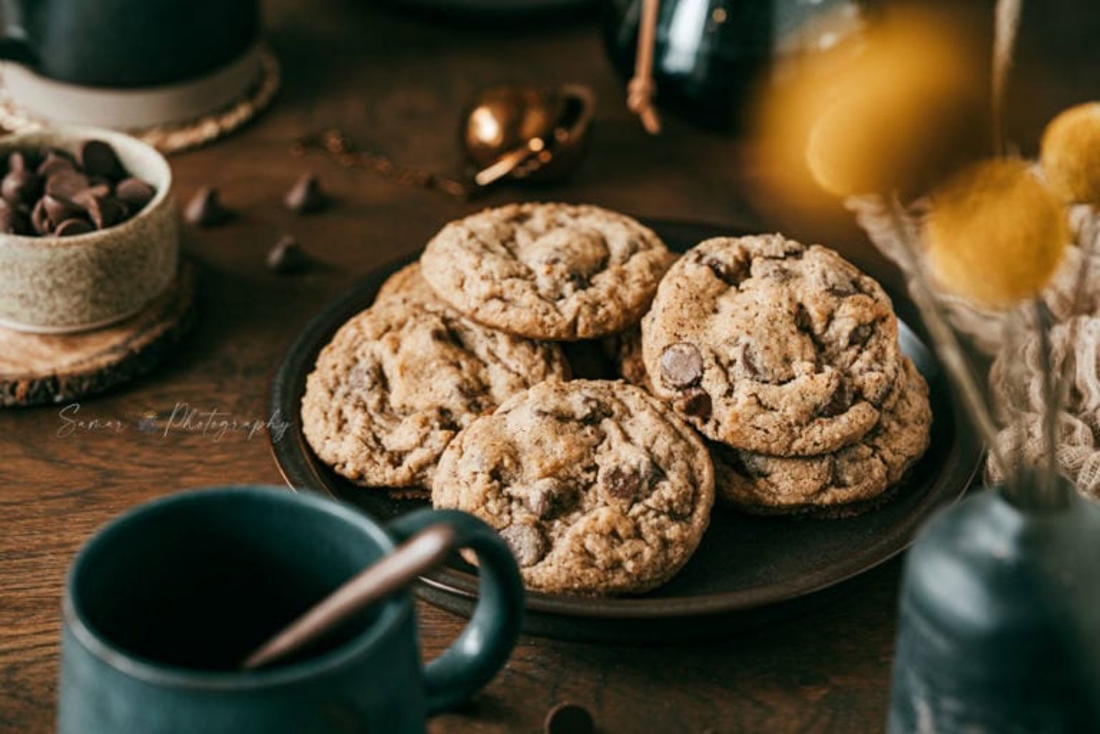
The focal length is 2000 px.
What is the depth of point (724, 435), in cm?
63.3
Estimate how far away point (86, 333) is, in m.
0.750
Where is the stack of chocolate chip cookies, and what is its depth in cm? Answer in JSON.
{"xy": [638, 436], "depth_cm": 63.4}
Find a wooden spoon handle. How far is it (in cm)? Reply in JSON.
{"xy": [358, 594], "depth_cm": 48.7}
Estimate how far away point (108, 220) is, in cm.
73.1
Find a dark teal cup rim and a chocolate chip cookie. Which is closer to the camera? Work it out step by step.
Dark teal cup rim: at (229, 680), depth ≈ 47.6 cm
Chocolate chip cookie: at (583, 486), depth ≈ 62.5 cm
Comparison: 47.6 < 62.5
Closer: dark teal cup rim
